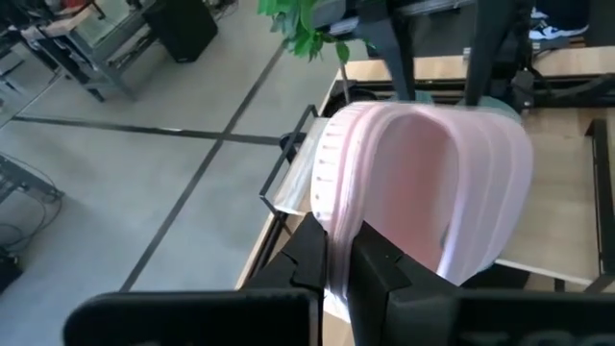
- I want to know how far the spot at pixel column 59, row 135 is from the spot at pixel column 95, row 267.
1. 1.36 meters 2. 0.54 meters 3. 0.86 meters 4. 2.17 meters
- 4. 2.17 meters
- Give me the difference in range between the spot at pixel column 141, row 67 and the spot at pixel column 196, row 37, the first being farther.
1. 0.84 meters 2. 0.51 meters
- 2. 0.51 meters
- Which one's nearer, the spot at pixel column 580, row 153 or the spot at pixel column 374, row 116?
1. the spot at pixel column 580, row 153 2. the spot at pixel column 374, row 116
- 2. the spot at pixel column 374, row 116
